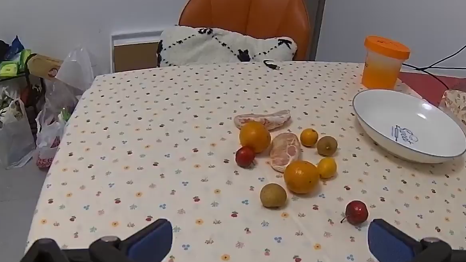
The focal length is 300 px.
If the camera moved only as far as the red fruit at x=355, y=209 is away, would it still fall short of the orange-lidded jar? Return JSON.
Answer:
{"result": "yes"}
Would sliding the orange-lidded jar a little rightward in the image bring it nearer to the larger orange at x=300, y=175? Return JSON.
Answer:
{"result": "no"}
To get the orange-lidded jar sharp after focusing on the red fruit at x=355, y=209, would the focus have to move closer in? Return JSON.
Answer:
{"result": "no"}
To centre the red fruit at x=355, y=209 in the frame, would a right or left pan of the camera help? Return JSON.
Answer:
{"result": "right"}
